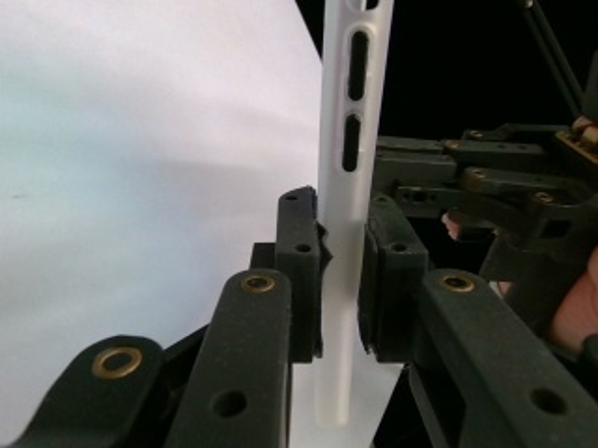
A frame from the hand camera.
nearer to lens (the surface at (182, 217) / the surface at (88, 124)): surface at (88, 124)
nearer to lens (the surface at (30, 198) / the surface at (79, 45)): surface at (30, 198)
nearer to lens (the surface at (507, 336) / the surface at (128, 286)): surface at (507, 336)
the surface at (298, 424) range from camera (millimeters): 221
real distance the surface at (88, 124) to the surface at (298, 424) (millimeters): 184
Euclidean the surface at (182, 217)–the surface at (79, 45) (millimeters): 93
